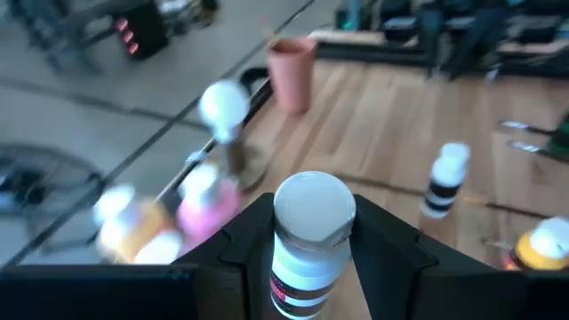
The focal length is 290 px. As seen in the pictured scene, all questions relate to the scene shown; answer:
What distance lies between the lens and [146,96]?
2512 millimetres

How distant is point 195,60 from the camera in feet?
9.711

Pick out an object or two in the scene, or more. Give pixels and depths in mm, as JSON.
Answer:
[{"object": "small white-capped bottle", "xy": [312, 234], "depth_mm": 88}, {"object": "white cap", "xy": [313, 206], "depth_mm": 93}]

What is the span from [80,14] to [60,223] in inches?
87.17

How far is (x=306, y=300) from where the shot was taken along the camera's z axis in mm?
118

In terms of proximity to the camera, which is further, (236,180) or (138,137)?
(138,137)

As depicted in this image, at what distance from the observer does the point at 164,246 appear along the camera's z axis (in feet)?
0.583

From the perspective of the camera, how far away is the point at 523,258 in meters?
0.248

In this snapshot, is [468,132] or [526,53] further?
[526,53]

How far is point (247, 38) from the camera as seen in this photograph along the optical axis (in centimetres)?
327.5

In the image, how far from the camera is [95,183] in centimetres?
134.1

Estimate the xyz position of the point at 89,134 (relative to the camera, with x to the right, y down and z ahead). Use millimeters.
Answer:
(-1492, -210, 2160)

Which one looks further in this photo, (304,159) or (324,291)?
(304,159)

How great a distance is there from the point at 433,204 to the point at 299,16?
368.8cm

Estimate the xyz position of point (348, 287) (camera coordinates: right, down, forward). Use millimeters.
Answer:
(68, 135, 309)

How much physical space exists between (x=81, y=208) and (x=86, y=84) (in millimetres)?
1962

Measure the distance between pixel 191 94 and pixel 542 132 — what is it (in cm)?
238.8

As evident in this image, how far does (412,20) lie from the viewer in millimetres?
360
